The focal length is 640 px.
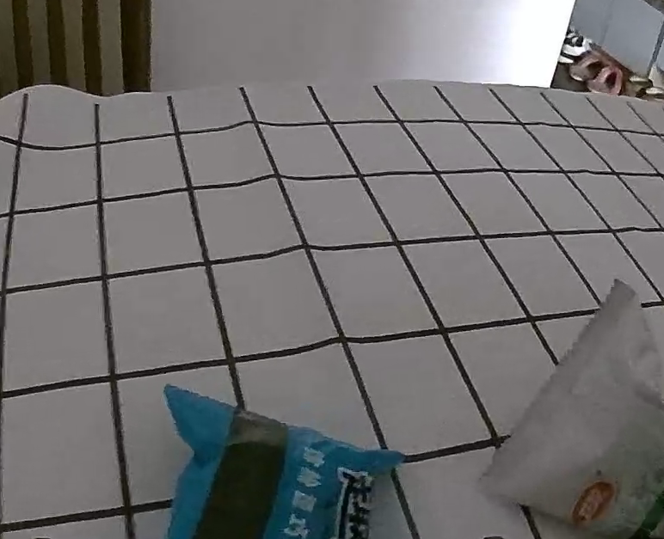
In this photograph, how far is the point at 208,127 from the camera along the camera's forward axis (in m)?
0.316

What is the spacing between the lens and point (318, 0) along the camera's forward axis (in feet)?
3.242

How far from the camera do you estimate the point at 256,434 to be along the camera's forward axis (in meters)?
0.156

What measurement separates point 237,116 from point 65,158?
0.296 ft

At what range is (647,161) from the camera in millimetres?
370

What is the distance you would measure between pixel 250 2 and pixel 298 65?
0.484 feet

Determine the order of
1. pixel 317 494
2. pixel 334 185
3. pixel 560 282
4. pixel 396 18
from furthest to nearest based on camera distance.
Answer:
1. pixel 396 18
2. pixel 334 185
3. pixel 560 282
4. pixel 317 494

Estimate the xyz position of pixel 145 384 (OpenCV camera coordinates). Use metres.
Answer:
(-0.060, 0.036, 0.199)

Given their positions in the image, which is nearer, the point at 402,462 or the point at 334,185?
the point at 402,462

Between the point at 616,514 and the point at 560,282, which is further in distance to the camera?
the point at 560,282

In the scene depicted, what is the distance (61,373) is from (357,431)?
0.099m

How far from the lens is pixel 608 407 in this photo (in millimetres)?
173

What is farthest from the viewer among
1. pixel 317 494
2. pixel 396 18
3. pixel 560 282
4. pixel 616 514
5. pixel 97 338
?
pixel 396 18

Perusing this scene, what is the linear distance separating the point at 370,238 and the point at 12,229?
14.9 cm

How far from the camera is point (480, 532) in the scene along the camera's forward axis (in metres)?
0.176

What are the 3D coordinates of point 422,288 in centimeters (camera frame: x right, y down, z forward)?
(3.5, 0.7, 25.0)

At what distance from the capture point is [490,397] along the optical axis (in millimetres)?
214

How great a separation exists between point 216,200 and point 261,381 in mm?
97

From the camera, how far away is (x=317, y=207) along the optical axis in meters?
0.278

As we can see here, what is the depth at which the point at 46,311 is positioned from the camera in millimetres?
217

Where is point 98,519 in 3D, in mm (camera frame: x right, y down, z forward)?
(-66, 69, 163)

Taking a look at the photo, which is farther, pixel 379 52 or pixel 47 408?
pixel 379 52

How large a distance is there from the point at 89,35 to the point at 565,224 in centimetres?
73.5
